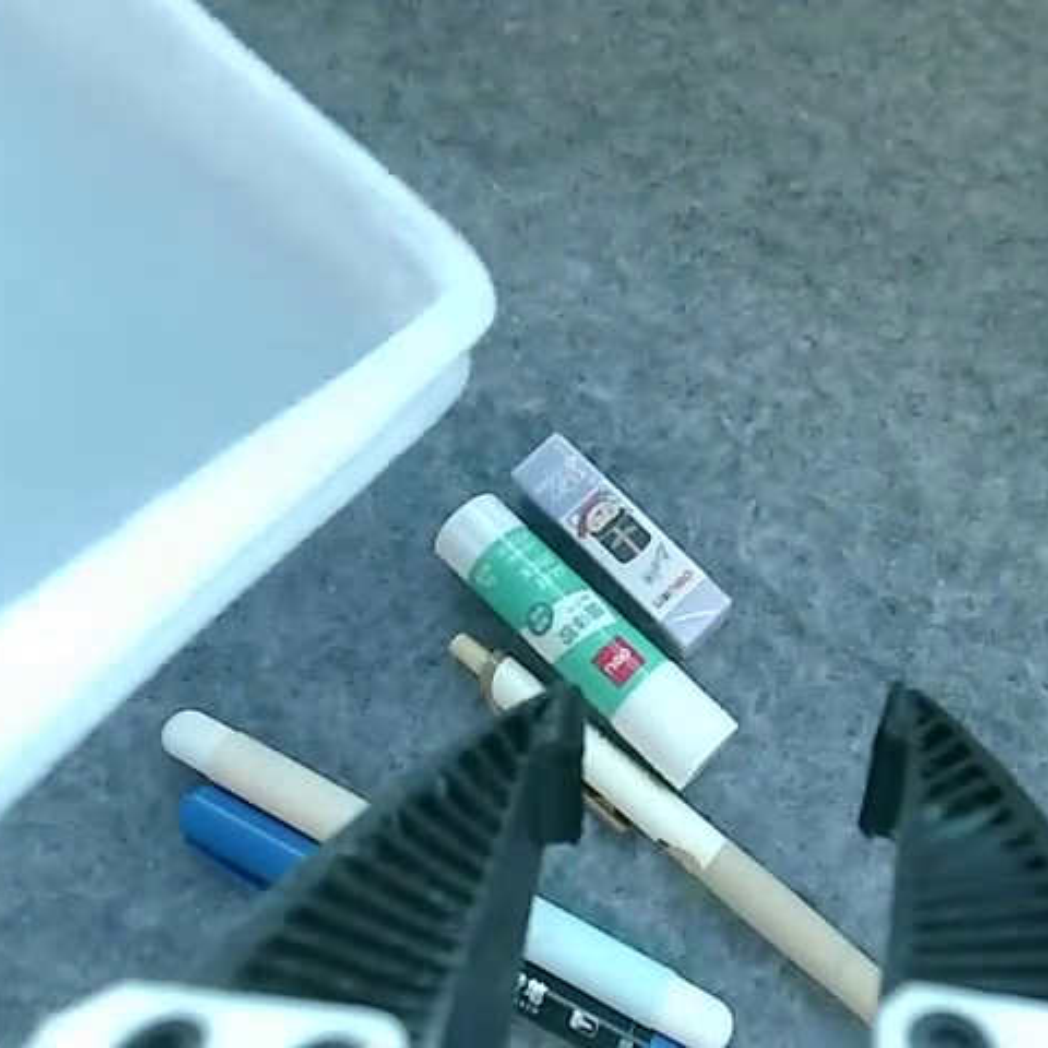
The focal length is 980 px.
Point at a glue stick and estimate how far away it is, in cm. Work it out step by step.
Pixel: (649, 699)
Opposite edges: (457, 512), (708, 758)
Apparent size = sqrt((708 - 457)^2 + (758 - 512)^2) = 351 px
Real size: about 8.1 cm
Distance from the camera = focal length * real size / apparent size = 980 * 8.1 / 351 = 22.6 cm
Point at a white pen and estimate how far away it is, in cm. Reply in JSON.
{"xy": [767, 904], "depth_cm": 20.9}
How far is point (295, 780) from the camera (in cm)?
22.2
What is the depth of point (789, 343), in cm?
26.1
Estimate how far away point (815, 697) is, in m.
0.231
